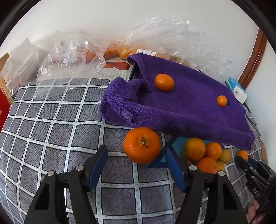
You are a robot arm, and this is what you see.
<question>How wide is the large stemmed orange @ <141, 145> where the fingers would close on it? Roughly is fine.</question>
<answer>Something like 0.04 m.</answer>
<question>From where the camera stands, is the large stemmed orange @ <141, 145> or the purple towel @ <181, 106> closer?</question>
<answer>Closer: the large stemmed orange</answer>
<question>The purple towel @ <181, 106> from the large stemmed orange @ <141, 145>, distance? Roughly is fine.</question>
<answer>About 0.13 m.</answer>
